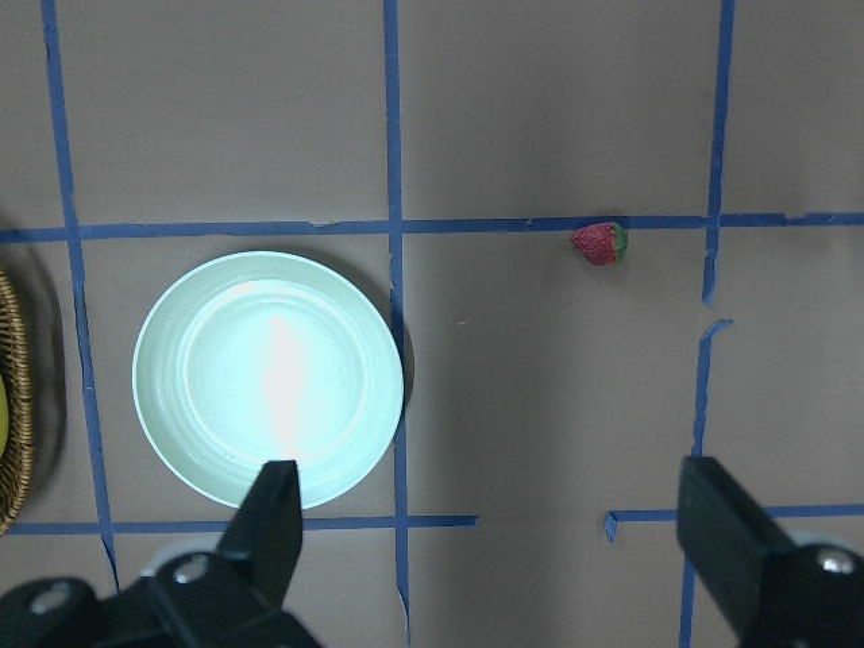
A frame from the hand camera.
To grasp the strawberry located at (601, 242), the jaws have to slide right.
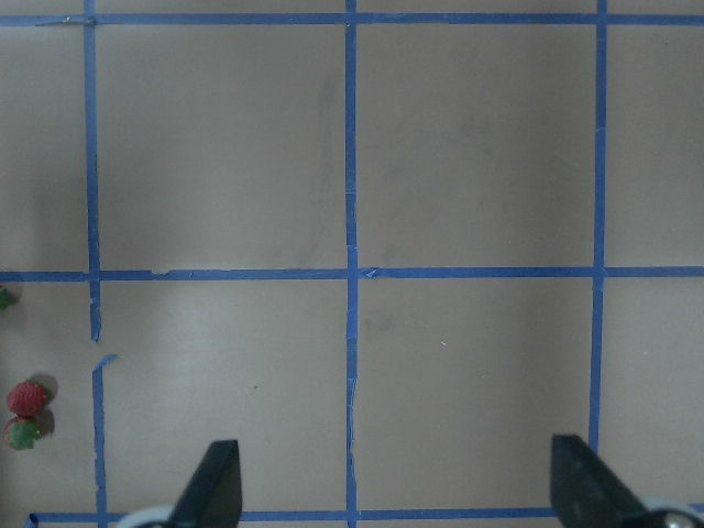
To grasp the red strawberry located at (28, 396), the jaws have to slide left.
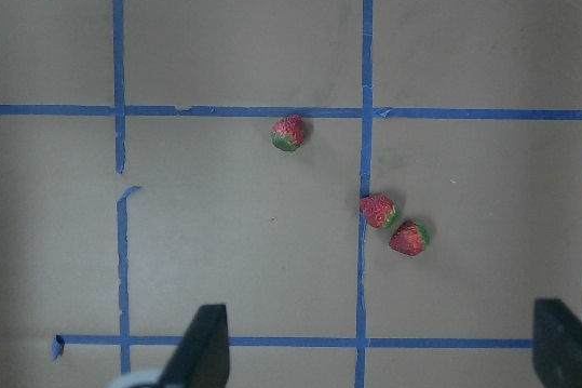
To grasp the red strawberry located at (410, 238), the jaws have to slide right.
